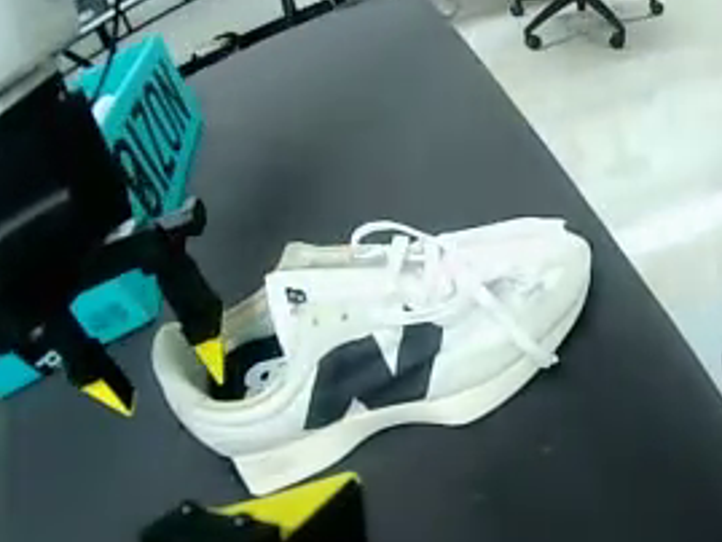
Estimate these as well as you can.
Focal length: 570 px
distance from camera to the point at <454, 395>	33.9 centimetres
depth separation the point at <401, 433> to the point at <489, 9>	220.9 centimetres
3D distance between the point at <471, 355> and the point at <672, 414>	12.8 centimetres
